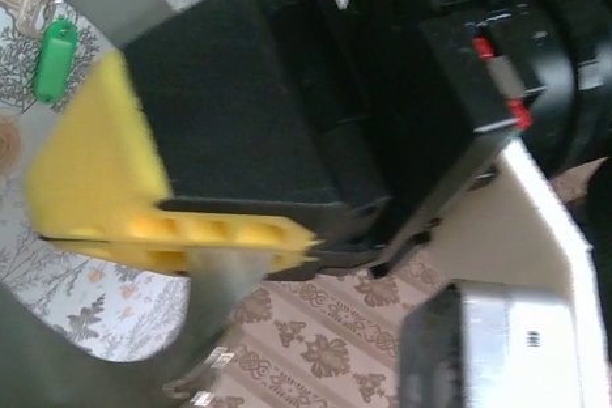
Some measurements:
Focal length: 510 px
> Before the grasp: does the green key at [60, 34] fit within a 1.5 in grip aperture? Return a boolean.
True
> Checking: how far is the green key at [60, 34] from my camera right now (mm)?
286 mm.
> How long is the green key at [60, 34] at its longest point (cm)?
4.7 cm.
